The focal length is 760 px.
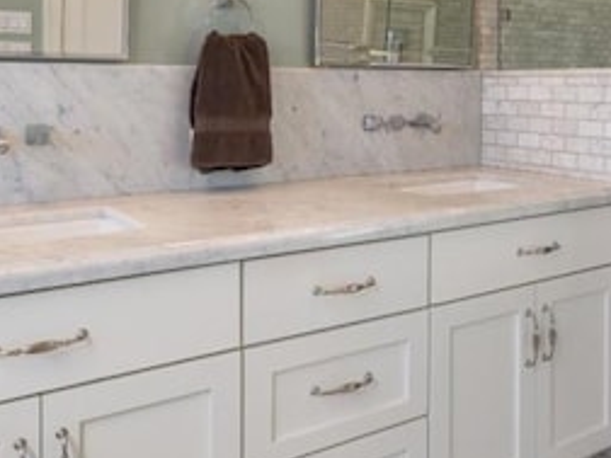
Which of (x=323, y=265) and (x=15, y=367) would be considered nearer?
(x=15, y=367)

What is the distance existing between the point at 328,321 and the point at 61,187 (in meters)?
0.79

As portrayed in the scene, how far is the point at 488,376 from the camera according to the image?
188 cm

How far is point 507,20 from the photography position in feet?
8.75

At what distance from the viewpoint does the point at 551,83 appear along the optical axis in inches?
93.0

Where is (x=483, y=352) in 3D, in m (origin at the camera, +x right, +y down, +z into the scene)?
(0.45, 0.30, 1.87)

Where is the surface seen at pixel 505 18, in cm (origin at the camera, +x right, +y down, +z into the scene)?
(74, -78, 267)

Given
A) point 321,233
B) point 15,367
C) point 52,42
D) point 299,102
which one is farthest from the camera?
point 299,102

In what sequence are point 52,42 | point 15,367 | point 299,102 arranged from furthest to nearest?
point 299,102, point 52,42, point 15,367

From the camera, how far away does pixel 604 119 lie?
7.08ft

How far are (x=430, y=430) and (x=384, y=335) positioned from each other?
0.91 feet

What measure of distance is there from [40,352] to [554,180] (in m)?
1.55

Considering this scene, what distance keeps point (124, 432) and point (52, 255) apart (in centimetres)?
33

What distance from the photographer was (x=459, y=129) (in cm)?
262

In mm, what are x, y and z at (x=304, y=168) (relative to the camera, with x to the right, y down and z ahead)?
(7, -187, 2319)

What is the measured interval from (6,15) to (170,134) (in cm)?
48

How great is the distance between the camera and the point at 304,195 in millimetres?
2046

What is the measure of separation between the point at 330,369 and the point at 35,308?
0.60 metres

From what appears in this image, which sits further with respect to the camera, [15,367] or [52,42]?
[52,42]

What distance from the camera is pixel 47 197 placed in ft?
6.44

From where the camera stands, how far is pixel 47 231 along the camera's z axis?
183 cm

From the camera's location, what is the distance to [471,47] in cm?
262

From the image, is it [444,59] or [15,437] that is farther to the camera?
[444,59]
